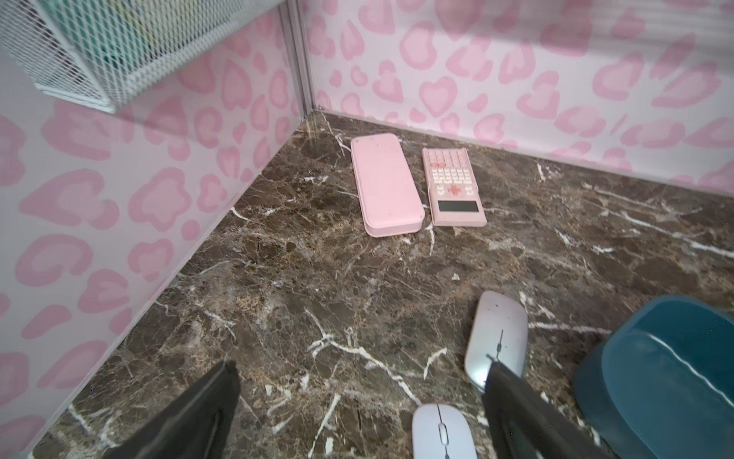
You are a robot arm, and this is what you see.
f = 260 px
Question: From the wrist cam's point of view, where is the white mouse seen at (442,433) relative to the gripper's aim, horizontally and vertically? Give it in cm. A rough figure will do. Format: JSON Use signs: + is left and up.
Answer: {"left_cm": -8, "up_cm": -18}

Question: Determine the axial distance between the fingertips and the white mouse seen at (442,433). Give it in cm. A rough figure will do. Format: JSON
Answer: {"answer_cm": 7}

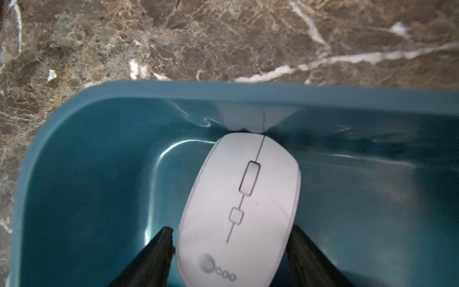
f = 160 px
Question: From the wrist cam's point of view, where is the white mouse seen at (238,206) relative to the gripper's aim, horizontally and vertically? Give it in cm. A rough figure will do. Format: JSON Use signs: + is left and up.
Answer: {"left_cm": 0, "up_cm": 3}

